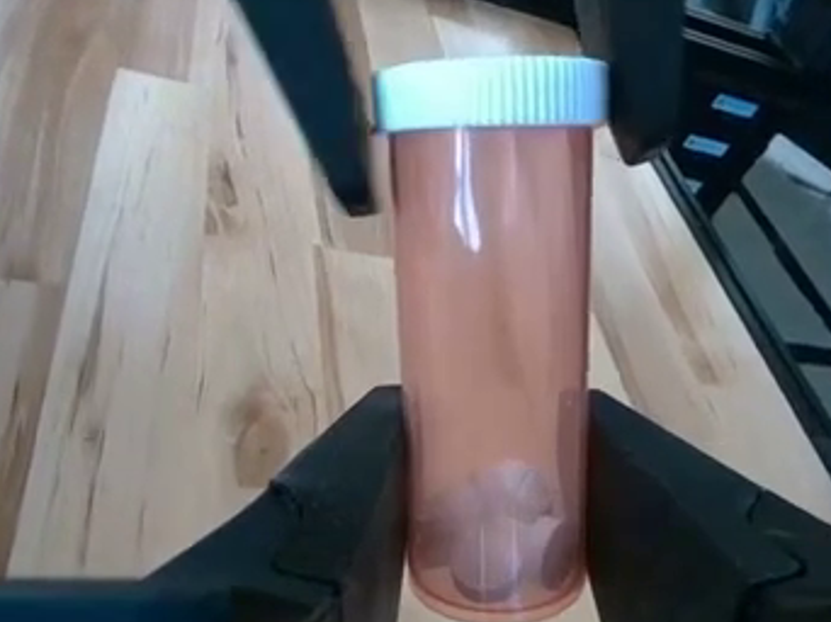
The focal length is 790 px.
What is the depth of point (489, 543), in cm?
9.0
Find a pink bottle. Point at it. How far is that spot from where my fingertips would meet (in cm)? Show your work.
Where the fingertips would meet: at (503, 428), depth: about 11.0 cm
Pink bottle: at (487, 117), depth: about 8.1 cm
Ahead = object depth - fingertip depth = 8.1 - 11.0 = -2.9 cm
Right of the fingertips: about -0.4 cm
Down from the fingertips: about -3.7 cm
Straight-line distance = sqrt(ahead^2 + right^2 + down^2) = sqrt((-2.9)^2 + (-0.4)^2 + (-3.7)^2) = 4.7 cm
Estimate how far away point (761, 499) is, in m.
0.073
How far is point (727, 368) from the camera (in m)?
0.371
